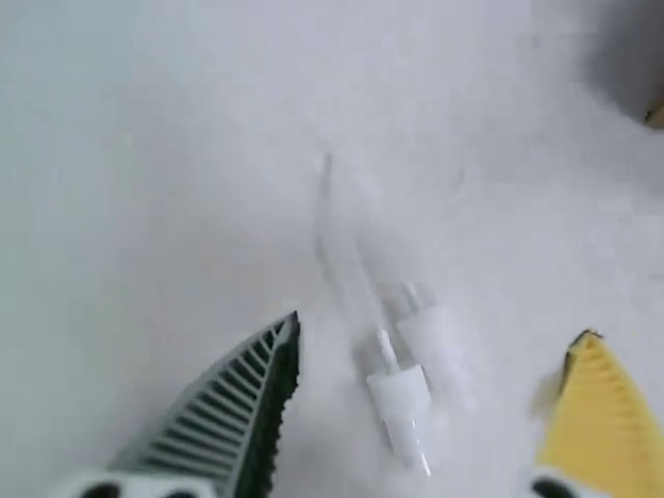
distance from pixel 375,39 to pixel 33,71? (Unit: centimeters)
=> Roughly 20.6 centimeters in a straight line.
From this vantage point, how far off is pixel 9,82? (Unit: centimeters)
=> Roughly 28.5 centimeters.
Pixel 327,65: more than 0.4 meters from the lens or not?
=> No
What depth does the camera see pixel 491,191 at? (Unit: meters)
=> It's about 0.215 meters away.
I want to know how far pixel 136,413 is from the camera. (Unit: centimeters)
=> Roughly 22.0 centimeters.
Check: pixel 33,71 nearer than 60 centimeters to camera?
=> Yes
